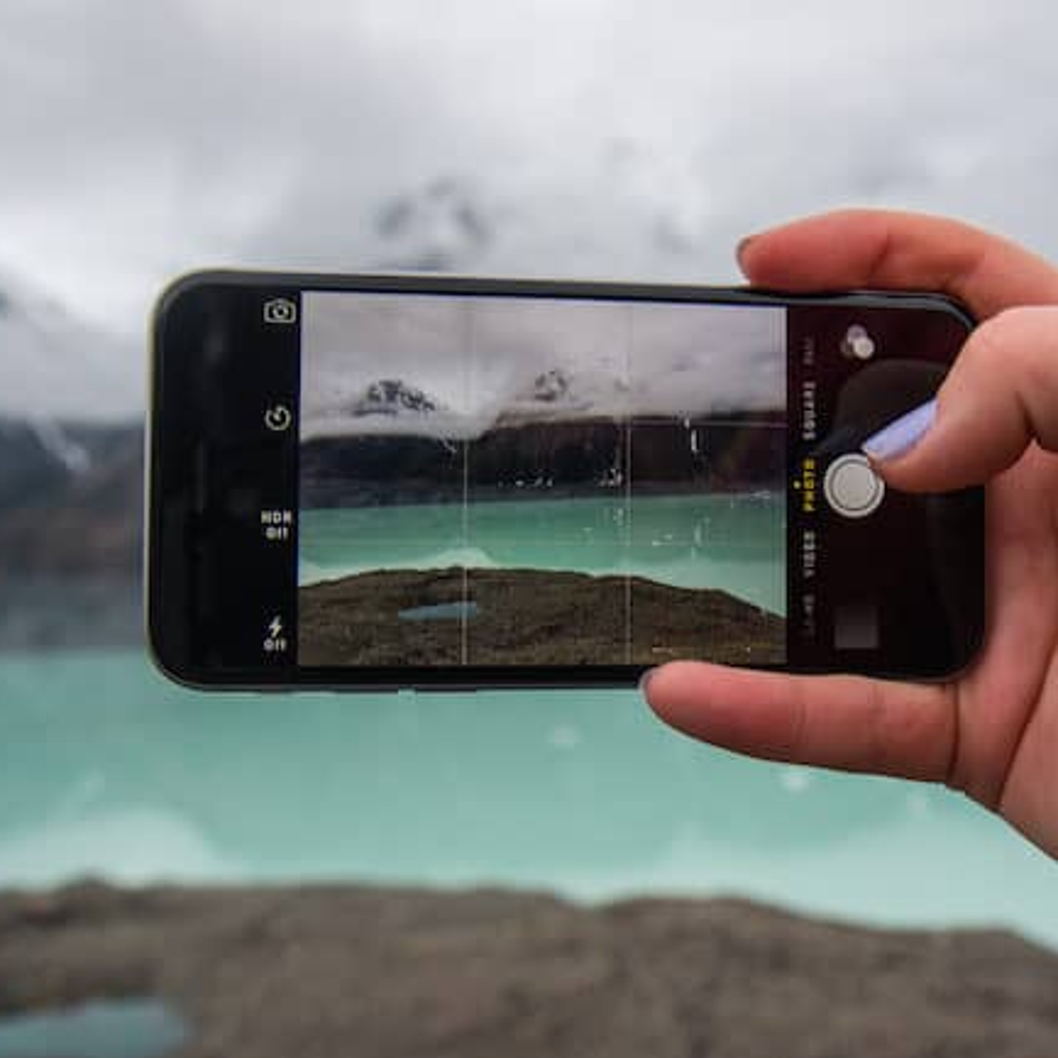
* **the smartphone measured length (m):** 0.137
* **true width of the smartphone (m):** 0.066
